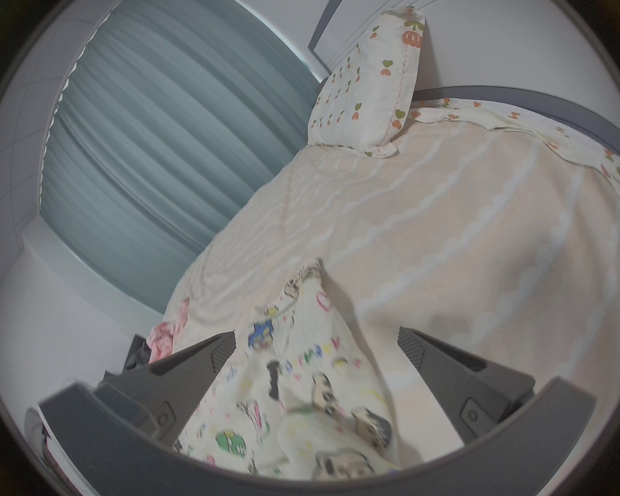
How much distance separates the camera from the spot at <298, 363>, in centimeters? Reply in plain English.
The camera is separated from the spot at <298, 363> by 14.7 cm.

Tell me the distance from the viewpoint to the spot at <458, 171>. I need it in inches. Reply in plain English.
The spot at <458, 171> has a depth from the camera of 7.0 in.

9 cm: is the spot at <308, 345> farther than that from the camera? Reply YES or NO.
YES.

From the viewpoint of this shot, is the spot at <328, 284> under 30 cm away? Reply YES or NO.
YES.

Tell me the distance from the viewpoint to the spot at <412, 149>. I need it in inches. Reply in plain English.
Along the camera's viewing axis, the spot at <412, 149> is 10.6 in out.

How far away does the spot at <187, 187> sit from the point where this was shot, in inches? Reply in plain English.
Seen from the camera, the spot at <187, 187> lies at a depth of 45.9 in.

